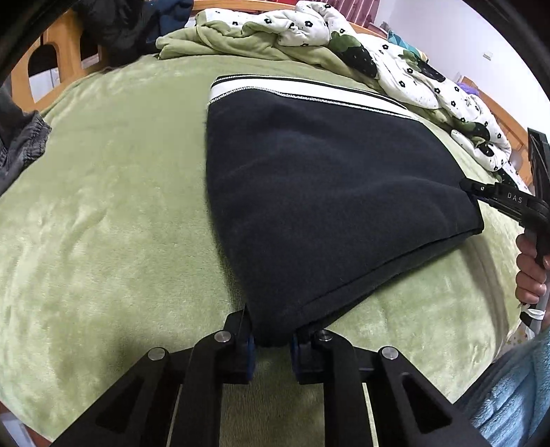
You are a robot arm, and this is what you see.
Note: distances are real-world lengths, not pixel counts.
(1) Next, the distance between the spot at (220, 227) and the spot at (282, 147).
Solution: 3.3 in
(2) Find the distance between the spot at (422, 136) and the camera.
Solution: 9.4 in
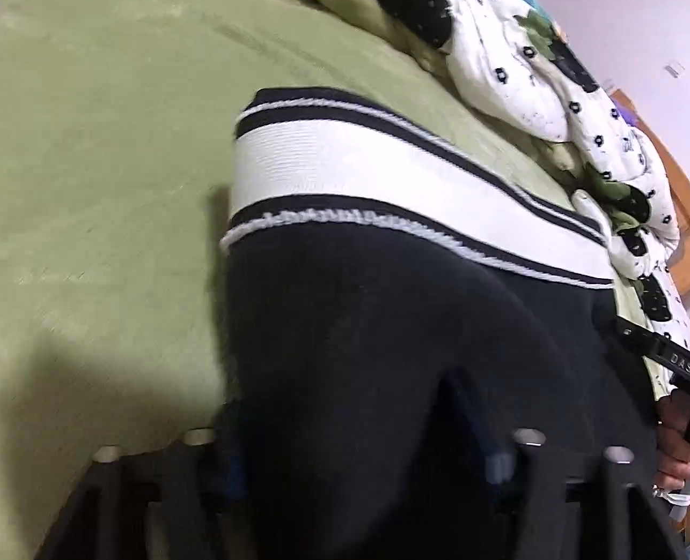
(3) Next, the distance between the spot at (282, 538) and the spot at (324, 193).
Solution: 4.0 in
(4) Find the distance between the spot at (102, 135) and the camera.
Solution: 4.5 in
